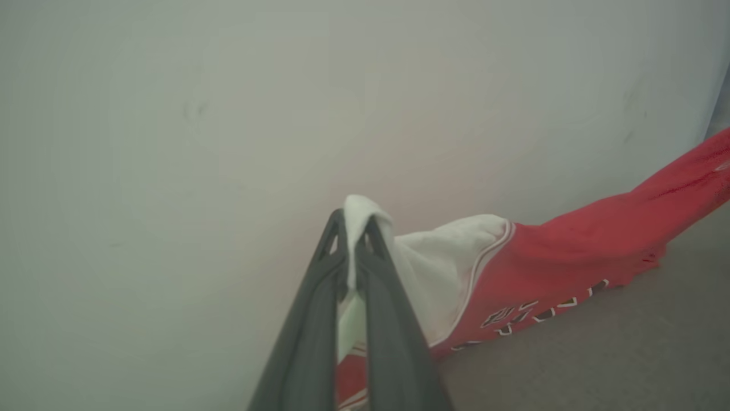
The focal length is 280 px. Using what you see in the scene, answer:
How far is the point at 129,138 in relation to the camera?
26.4cm

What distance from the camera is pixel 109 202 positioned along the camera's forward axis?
0.896 feet

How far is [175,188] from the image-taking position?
11.41 inches
